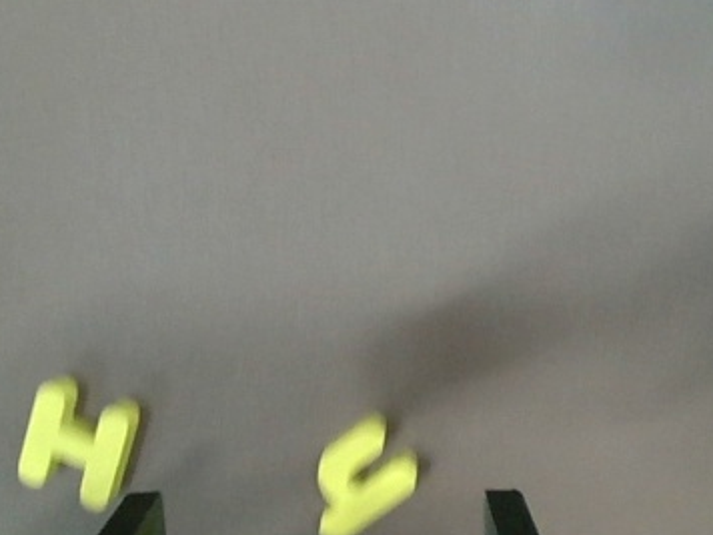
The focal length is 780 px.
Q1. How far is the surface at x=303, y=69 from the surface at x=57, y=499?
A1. 153 mm

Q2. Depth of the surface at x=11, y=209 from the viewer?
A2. 228 mm

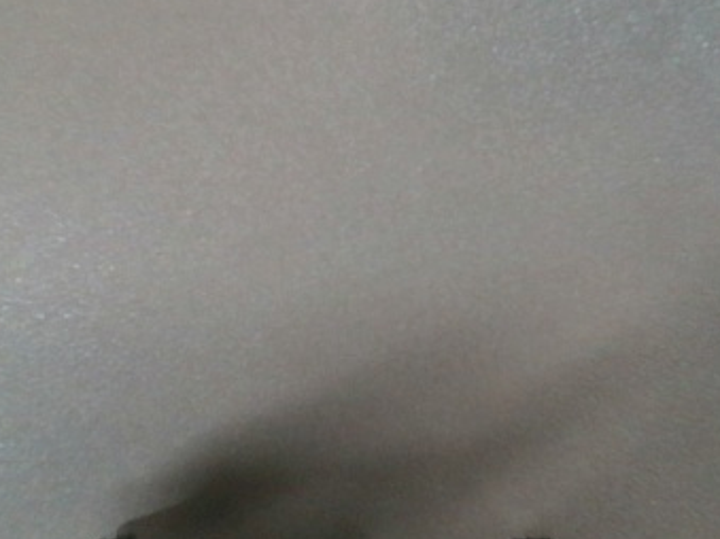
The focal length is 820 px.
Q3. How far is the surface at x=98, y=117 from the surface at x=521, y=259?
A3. 78 mm

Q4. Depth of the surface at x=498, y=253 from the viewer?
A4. 142 mm

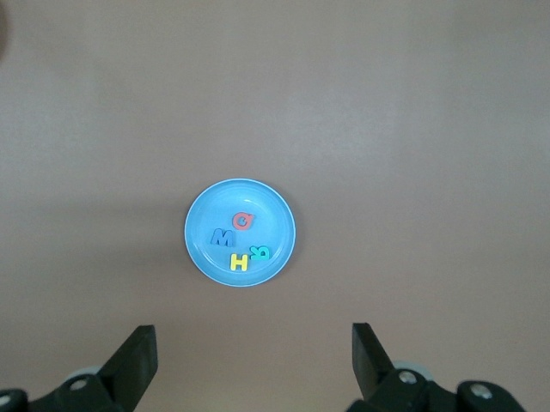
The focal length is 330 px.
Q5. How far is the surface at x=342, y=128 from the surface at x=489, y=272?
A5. 396 mm

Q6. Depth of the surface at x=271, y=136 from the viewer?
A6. 594 mm

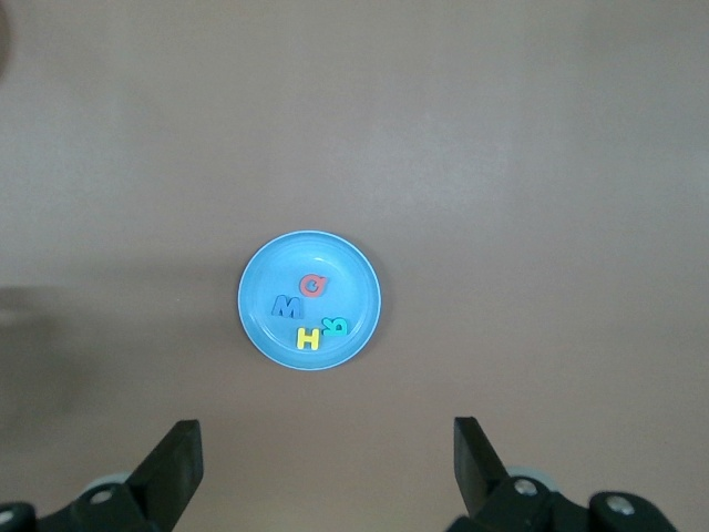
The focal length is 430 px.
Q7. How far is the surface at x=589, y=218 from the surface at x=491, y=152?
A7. 172 mm

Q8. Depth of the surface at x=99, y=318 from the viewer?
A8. 616 mm

